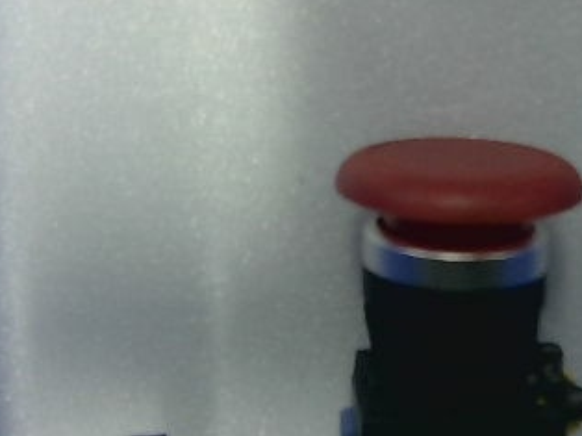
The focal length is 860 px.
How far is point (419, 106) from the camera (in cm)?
15.5
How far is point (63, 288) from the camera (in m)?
0.157
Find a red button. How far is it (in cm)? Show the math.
Pixel: (432, 182)
Edges: (336, 181), (581, 181)
Size in pixels = 581 - 336 = 245 px
Actual size ≈ 3.7 cm
Distance from the camera = focal length · actual size / size in pixels = 860 · 3.7 / 245 = 13.0 cm
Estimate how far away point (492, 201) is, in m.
0.122
